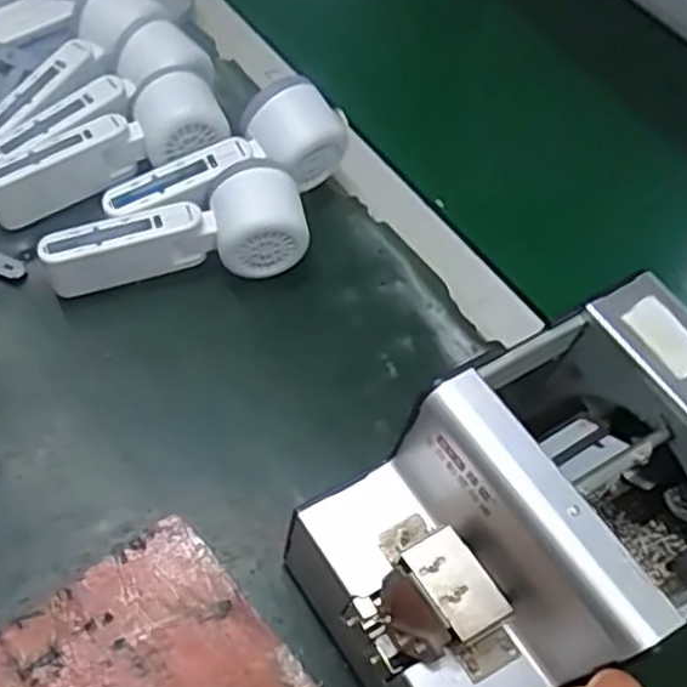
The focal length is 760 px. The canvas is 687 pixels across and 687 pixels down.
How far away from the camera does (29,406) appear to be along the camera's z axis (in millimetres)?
440

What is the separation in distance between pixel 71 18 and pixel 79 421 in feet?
1.036

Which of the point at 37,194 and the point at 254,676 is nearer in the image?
the point at 254,676

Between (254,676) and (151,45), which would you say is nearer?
(254,676)

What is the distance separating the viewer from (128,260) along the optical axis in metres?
0.475

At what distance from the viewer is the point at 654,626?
0.271 meters

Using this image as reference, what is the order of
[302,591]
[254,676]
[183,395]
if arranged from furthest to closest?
[183,395], [302,591], [254,676]

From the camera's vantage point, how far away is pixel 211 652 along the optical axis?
340mm

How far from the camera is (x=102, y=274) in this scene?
0.476 metres

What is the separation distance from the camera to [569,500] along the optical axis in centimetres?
29.1

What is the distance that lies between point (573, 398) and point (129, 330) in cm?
27.3

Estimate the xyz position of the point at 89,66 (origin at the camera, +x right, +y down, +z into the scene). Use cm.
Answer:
(-17.9, -19.1, 54.0)

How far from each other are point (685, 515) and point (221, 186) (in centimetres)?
31.8

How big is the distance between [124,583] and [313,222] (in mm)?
285

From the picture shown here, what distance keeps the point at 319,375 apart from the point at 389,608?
0.624ft

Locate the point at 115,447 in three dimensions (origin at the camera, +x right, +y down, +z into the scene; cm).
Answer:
(-13.6, 6.2, 43.5)

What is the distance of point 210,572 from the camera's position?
1.176 ft

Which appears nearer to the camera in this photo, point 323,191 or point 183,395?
point 183,395

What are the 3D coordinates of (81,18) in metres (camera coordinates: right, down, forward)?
(-0.189, -0.229, 0.558)

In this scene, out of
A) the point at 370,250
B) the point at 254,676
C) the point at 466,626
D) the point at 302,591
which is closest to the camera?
the point at 466,626

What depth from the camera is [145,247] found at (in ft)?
1.548

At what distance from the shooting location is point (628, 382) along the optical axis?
359 mm

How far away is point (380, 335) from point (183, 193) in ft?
0.507
